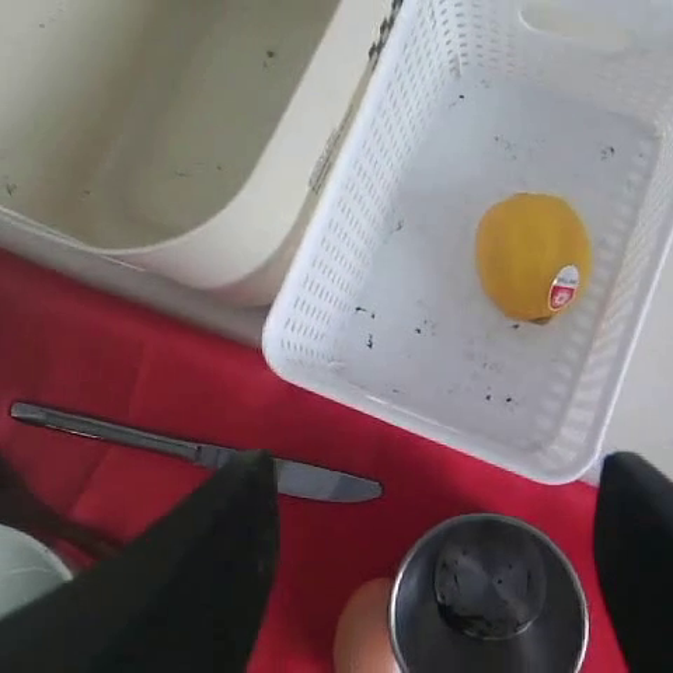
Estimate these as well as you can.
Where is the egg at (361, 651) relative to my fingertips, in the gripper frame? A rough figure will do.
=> 0.03 m to the left; 0.18 m down; 0.14 m forward
